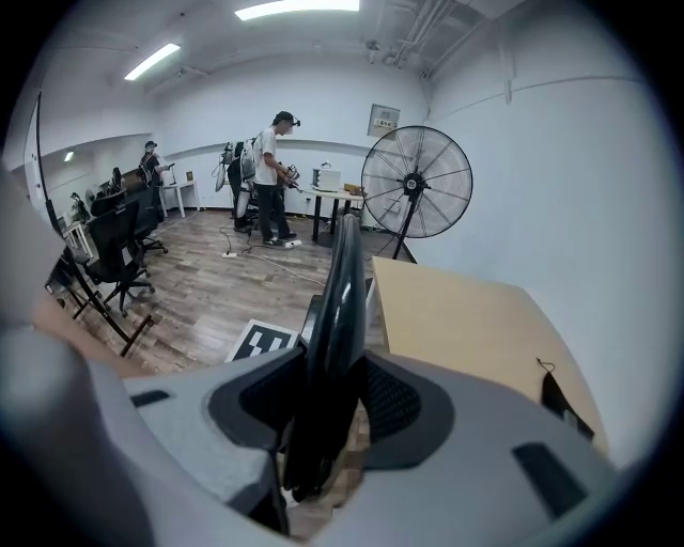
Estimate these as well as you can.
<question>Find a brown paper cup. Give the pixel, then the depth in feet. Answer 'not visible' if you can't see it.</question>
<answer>not visible</answer>
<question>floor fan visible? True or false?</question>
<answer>true</answer>
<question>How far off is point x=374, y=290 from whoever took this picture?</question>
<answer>2 ft</answer>
